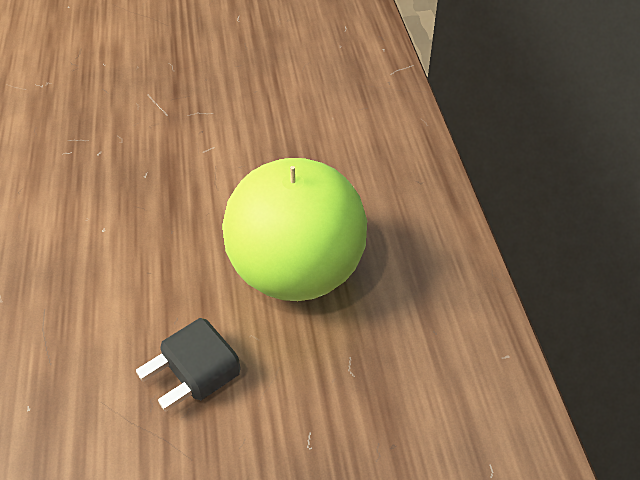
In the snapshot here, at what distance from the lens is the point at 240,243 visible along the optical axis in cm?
38.8

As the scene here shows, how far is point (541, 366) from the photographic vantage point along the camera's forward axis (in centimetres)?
40.0

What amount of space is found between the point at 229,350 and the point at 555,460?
0.170 meters

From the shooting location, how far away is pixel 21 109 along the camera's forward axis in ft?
1.778

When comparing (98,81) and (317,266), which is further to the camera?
(98,81)

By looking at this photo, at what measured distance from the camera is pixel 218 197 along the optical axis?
0.483 metres

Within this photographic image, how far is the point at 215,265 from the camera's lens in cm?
44.6

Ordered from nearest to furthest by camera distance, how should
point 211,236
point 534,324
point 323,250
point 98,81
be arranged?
point 323,250 < point 211,236 < point 98,81 < point 534,324

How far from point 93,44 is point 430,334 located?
367mm

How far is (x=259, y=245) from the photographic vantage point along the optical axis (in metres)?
0.380

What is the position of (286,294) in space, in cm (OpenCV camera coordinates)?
(-1.8, 2.9, 39.7)

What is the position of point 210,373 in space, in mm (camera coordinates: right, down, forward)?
(-55, 67, 376)

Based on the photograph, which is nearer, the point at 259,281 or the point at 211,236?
the point at 259,281

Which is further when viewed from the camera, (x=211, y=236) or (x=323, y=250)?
(x=211, y=236)

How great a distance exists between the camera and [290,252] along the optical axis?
378mm

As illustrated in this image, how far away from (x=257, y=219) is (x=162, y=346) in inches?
3.26

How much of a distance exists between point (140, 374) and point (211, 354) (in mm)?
38

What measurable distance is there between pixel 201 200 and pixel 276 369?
5.36 inches

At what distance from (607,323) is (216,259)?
688 mm

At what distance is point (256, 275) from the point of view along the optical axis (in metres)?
0.391

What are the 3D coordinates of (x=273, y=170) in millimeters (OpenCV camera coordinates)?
(-25, -37, 396)

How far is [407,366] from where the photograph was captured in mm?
400

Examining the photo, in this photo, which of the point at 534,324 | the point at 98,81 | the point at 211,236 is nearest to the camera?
the point at 211,236
